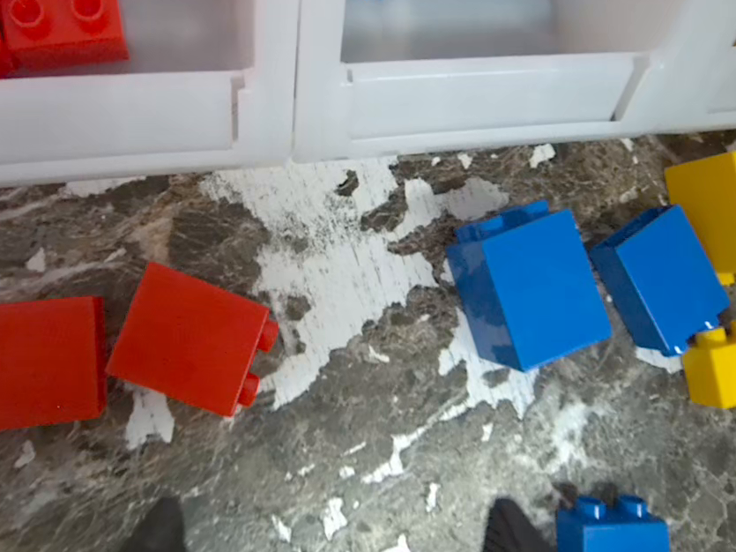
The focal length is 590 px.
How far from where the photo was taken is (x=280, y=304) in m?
0.20

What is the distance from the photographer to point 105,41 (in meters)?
0.17

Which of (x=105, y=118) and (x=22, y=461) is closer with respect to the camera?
(x=105, y=118)

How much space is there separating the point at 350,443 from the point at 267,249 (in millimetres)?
65

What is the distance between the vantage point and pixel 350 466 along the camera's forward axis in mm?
202

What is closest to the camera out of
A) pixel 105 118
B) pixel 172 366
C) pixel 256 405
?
pixel 105 118

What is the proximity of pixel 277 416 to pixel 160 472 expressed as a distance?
3.8cm

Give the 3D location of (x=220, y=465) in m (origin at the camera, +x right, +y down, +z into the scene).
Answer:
(-0.047, 0.054, 0.191)

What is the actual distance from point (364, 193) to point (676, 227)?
11.2 cm

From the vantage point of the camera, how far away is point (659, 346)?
218 millimetres

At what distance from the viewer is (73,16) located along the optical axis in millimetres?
158

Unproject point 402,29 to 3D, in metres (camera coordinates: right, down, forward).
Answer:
(0.012, -0.083, 0.206)

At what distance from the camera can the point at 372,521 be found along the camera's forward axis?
0.20m

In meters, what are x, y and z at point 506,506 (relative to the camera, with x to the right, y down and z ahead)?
(0.020, 0.032, 0.096)

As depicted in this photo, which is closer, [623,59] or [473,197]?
[623,59]

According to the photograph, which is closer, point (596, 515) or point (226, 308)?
point (226, 308)

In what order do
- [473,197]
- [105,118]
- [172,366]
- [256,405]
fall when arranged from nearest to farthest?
[105,118] < [172,366] < [256,405] < [473,197]

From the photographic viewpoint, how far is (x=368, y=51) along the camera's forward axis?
202 mm

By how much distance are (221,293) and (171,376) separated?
0.03m

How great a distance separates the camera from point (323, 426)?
200 millimetres

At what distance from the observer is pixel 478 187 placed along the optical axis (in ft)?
0.71

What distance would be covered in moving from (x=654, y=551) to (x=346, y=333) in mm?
120

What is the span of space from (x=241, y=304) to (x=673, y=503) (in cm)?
17.1
